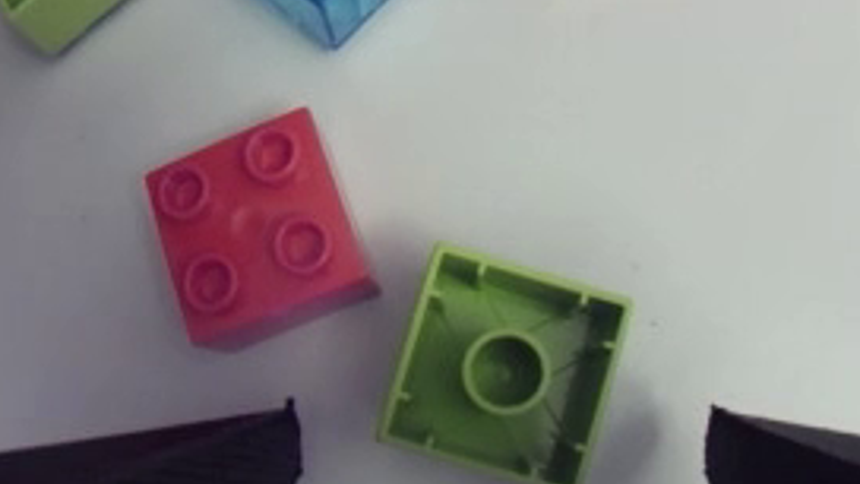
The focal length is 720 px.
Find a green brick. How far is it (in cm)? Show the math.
Position in the image: (516, 336)
Endpoints: (404, 339), (604, 399)
Span in pixels = sqrt((604 - 404)**2 + (399 - 339)**2) = 209 px
True span ~ 3.2 cm
Distance from the camera = focal length * true span / span in pixels = 720 * 3.2 / 209 = 11.0 cm
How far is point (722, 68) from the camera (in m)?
0.142
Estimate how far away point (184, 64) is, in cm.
13.6
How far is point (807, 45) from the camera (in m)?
0.145
